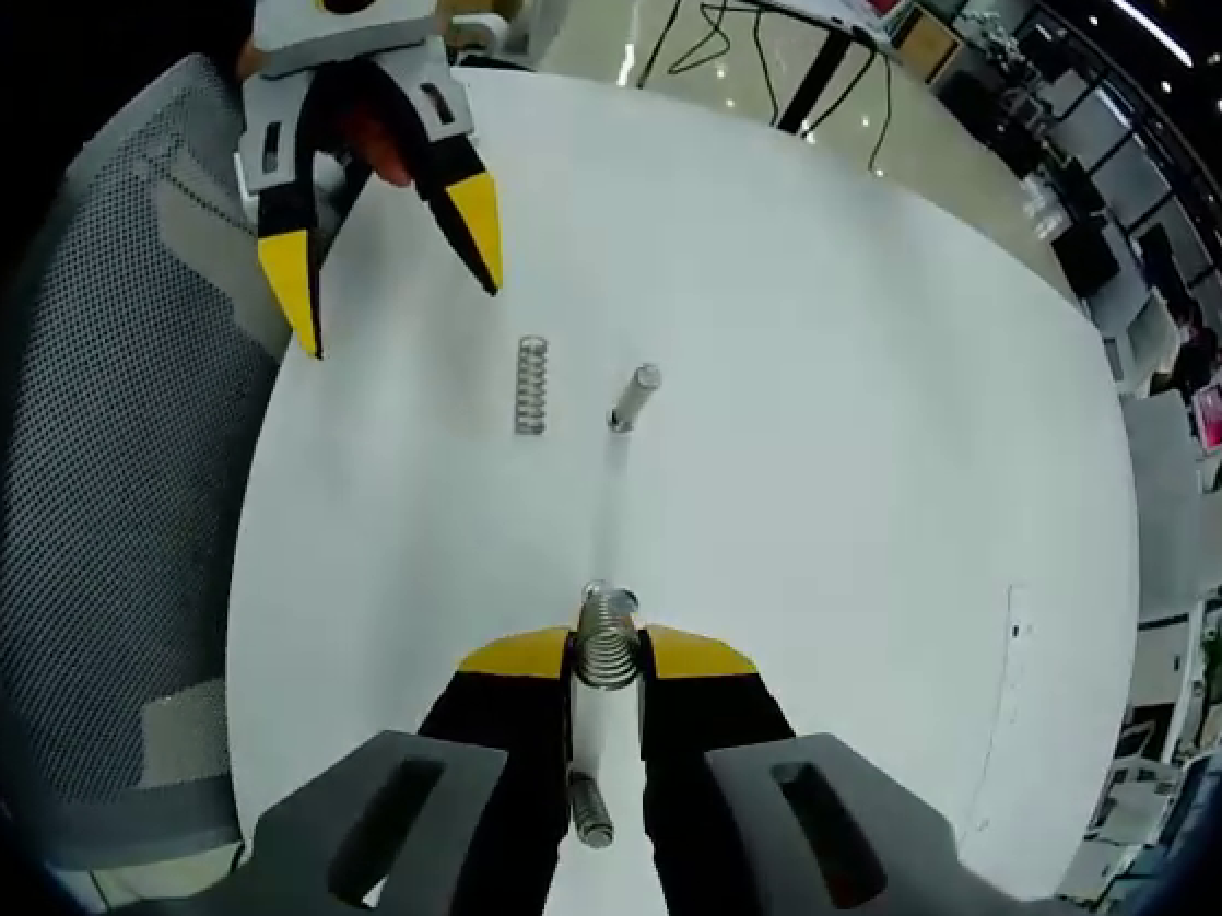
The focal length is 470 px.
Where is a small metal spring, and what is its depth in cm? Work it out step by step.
Pixel: (532, 370)
Edges: (529, 434), (532, 338)
Apparent span = sqrt((532 - 529)**2 + (434 - 338)**2) = 96 px
Real span ~ 5.3 cm
Depth = focal length * real span / apparent span = 470 * 5.3 / 96 = 25.9 cm
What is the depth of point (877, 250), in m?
0.35
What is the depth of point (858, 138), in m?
1.76
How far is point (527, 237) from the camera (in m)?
0.28
